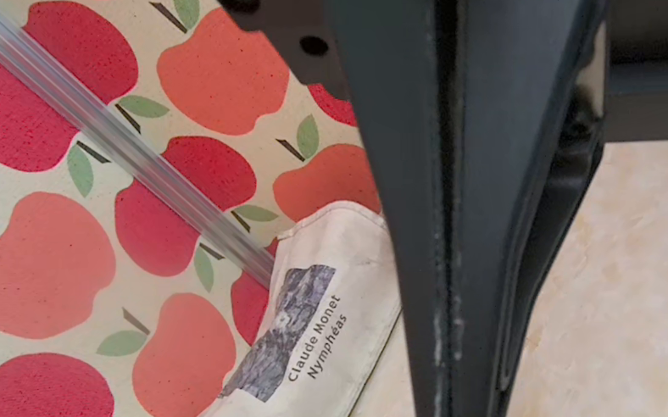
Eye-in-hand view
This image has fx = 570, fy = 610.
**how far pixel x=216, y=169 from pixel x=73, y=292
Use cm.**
25.2 cm.

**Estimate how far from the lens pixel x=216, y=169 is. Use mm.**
910 mm.

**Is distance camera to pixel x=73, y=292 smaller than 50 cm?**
No.

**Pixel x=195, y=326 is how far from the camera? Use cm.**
87.6 cm.

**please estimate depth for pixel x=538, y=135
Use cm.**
8.1 cm.

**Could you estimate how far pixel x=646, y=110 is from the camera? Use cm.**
11.9 cm.

